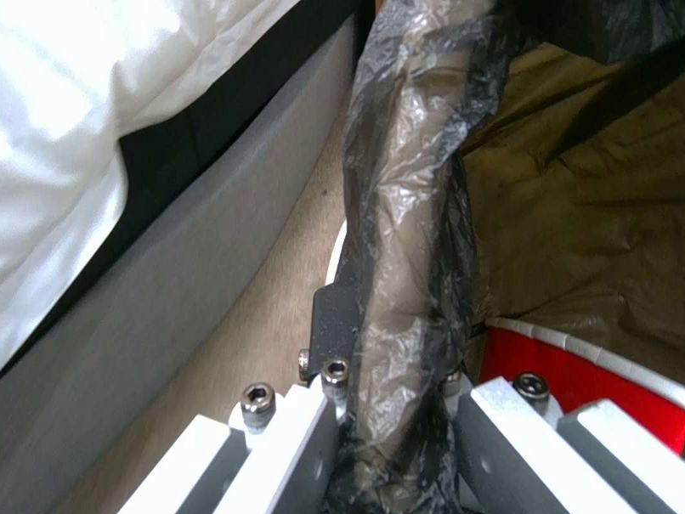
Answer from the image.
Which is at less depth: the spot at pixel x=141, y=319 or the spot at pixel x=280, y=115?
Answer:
the spot at pixel x=141, y=319
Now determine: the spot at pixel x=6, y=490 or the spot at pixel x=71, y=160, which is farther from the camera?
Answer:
the spot at pixel x=6, y=490
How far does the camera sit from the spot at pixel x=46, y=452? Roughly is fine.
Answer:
0.51 m
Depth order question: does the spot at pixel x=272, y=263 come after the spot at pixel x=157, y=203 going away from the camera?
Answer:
yes
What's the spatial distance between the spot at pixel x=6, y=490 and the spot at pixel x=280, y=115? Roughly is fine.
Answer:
0.58 m
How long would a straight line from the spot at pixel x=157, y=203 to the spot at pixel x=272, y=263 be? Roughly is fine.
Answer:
0.26 m
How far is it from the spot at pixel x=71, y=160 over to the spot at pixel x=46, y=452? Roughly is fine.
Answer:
0.32 m
